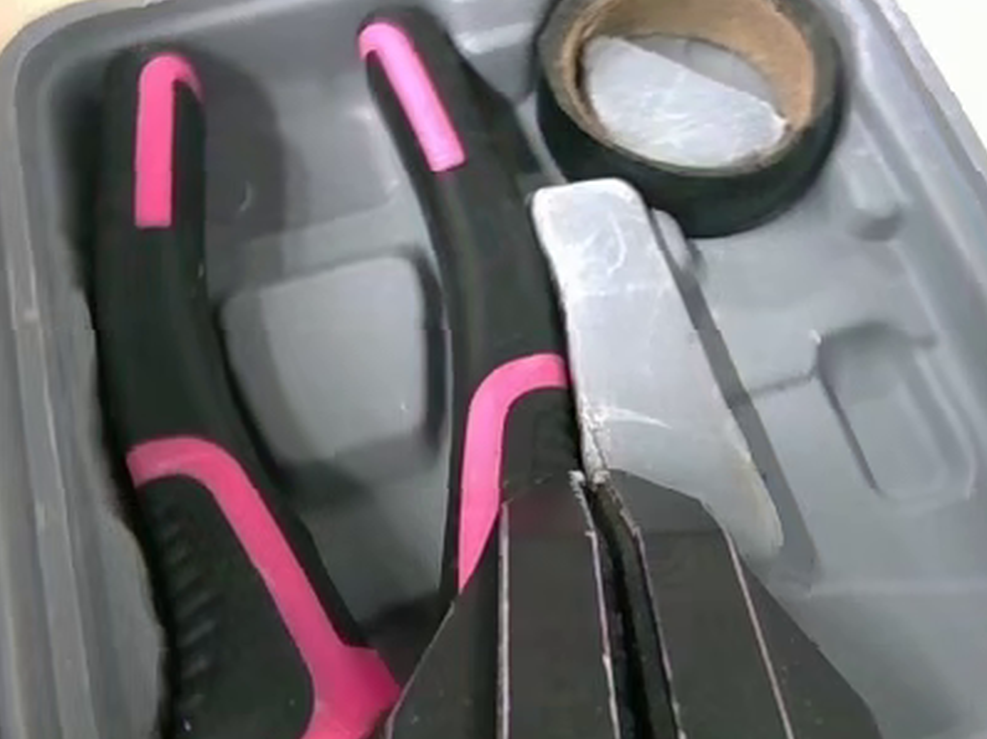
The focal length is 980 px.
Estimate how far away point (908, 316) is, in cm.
11.8
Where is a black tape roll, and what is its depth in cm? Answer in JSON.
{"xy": [693, 90], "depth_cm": 13.1}
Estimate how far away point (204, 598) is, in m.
0.101
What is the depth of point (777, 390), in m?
0.116
